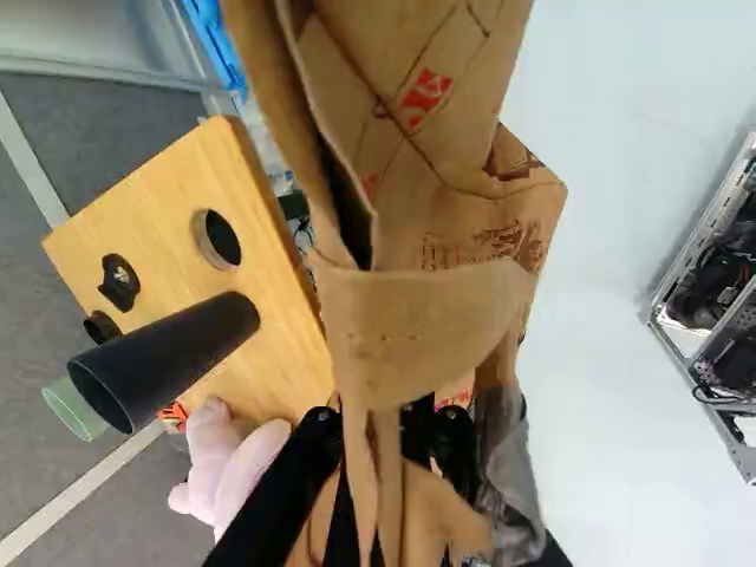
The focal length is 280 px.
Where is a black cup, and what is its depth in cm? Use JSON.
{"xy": [165, 359], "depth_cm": 27.1}
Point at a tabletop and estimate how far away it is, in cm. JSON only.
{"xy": [277, 343], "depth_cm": 39.0}
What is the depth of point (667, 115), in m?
0.640
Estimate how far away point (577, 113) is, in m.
0.702
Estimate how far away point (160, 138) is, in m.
0.790
